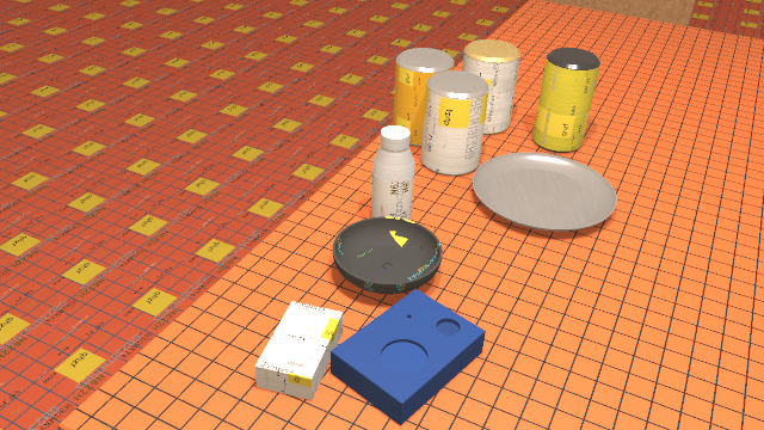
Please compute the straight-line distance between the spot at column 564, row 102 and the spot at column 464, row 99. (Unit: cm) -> 15.2 cm
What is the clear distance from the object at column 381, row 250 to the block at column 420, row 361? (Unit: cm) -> 0.5 cm
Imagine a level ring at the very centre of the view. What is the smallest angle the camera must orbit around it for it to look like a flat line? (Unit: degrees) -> 35°
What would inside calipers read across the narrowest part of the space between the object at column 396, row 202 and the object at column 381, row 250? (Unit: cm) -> 1.0 cm
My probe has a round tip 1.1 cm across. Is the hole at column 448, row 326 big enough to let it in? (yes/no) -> Yes
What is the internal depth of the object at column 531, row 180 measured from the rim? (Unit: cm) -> 1.2 cm
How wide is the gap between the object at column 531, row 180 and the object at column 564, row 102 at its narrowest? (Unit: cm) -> 3.3 cm
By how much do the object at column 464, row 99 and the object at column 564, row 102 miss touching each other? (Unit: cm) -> 9.1 cm
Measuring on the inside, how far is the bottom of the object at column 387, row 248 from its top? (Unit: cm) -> 2.4 cm
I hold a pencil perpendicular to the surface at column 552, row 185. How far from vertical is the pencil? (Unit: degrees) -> 0°
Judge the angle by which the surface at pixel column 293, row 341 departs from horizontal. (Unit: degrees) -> 0°
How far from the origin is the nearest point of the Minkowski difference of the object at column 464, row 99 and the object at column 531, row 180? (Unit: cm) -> 1.0 cm
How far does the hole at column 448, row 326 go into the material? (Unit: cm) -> 0.4 cm
